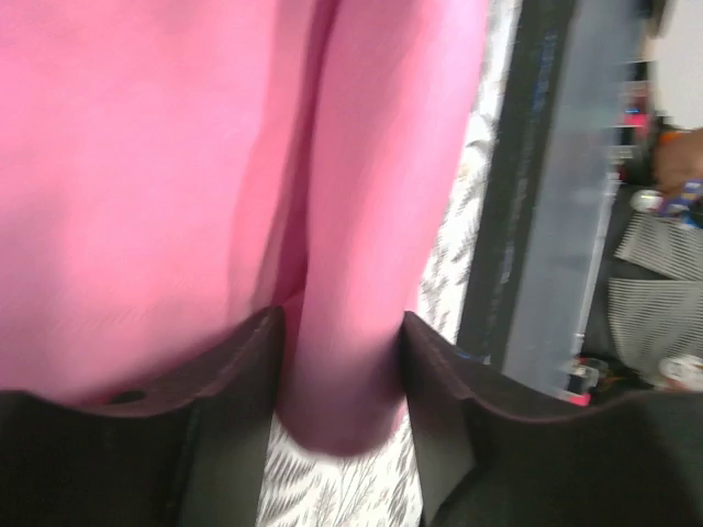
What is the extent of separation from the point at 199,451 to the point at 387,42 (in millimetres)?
107

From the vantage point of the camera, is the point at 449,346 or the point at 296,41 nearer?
the point at 449,346

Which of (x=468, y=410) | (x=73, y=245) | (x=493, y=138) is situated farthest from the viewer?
(x=493, y=138)

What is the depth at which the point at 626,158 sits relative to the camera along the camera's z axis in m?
0.73

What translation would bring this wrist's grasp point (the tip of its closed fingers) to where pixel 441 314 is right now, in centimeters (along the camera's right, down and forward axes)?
(6.4, 1.2, 12.5)

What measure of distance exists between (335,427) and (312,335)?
1.14 inches

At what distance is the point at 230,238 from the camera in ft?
0.43

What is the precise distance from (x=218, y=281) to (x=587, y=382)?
0.77 metres

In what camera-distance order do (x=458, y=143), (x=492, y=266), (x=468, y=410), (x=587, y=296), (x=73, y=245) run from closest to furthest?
(x=468, y=410), (x=73, y=245), (x=458, y=143), (x=492, y=266), (x=587, y=296)

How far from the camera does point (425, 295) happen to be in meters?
0.25

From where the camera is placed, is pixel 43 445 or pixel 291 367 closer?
pixel 43 445

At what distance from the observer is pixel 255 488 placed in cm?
11.0

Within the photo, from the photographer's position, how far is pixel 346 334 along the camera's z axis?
12.5 cm

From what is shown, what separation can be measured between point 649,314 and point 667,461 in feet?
3.37

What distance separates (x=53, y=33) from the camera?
3.39 inches

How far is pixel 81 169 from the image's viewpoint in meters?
0.10

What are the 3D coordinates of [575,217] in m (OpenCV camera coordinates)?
(0.291, -0.062, 0.537)

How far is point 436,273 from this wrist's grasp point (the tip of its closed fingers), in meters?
0.12

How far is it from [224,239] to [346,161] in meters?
0.04

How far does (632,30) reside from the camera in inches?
24.87

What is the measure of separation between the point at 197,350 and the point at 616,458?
11.4cm

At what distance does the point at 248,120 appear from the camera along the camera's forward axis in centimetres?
12.7

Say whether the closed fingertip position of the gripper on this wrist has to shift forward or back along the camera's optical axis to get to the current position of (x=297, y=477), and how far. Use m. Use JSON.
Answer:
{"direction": "forward", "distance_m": 0.039}

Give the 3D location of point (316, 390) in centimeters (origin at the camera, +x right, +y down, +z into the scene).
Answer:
(-0.8, 3.7, 12.9)

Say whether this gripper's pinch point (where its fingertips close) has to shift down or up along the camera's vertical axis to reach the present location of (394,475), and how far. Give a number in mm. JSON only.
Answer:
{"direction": "down", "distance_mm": 110}

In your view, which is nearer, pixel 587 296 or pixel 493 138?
pixel 493 138

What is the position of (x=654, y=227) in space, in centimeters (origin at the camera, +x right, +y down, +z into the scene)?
(61.6, -7.8, 84.2)
